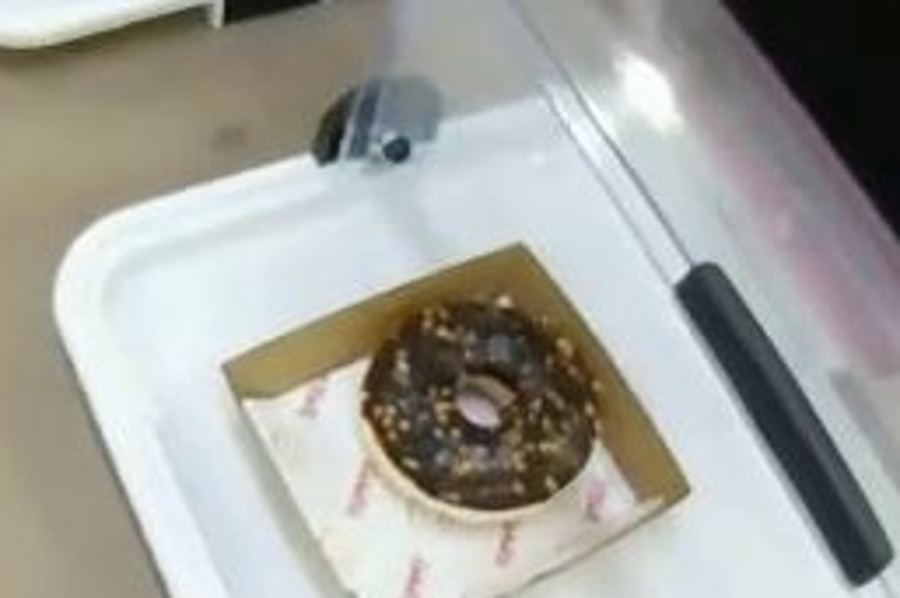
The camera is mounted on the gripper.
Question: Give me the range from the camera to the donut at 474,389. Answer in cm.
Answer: The donut at 474,389 sits about 49.9 cm away.

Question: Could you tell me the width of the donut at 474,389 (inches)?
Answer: I'd estimate 3.6 in.

